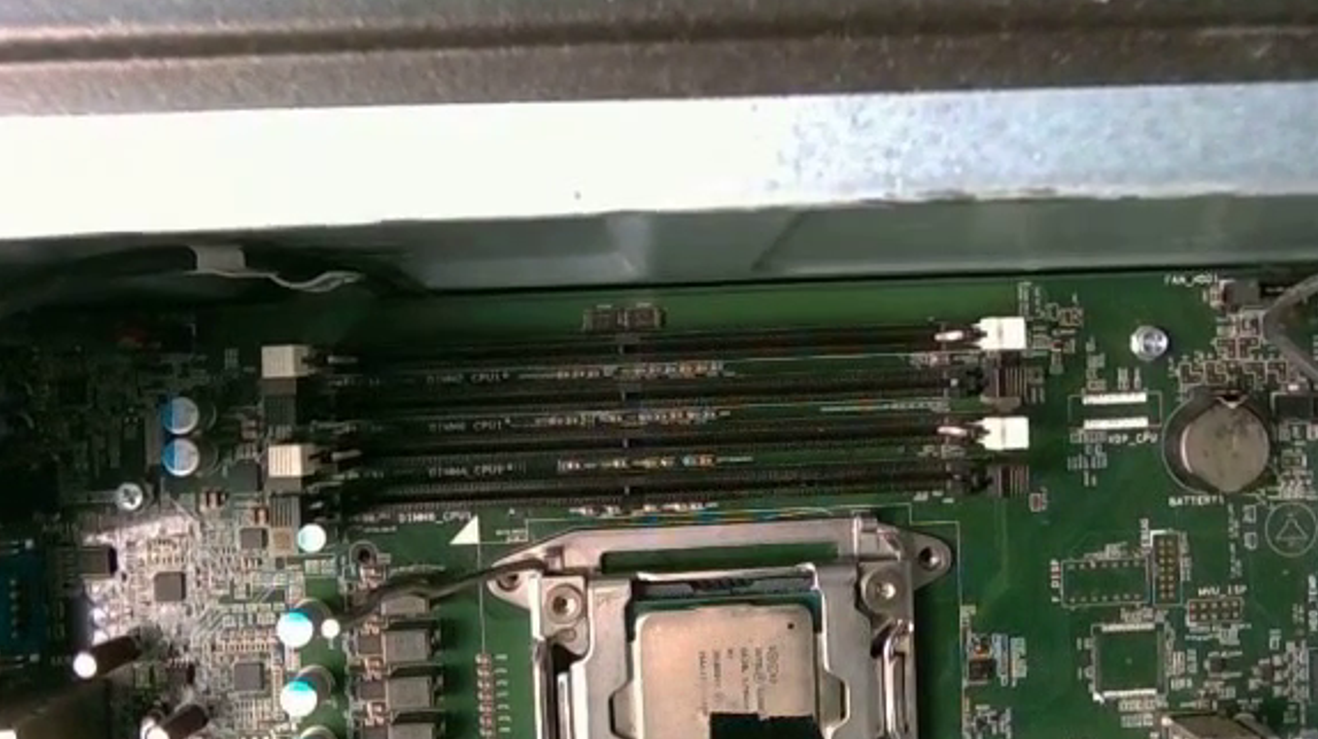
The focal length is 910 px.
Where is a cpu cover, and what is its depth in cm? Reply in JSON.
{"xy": [595, 696], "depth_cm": 19.5}
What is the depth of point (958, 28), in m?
0.05
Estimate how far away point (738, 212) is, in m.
0.06
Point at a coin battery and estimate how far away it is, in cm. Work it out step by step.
Location: (1213, 437)
Edge pixels: (1163, 435), (1272, 449)
Span in pixels = √((1272 - 1163)² + (449 - 435)²) = 110 px
Real span ≈ 2.4 cm
Distance from the camera = focal length · real span / span in pixels = 910 · 2.4 / 110 = 19.9 cm
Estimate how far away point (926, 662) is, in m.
0.20
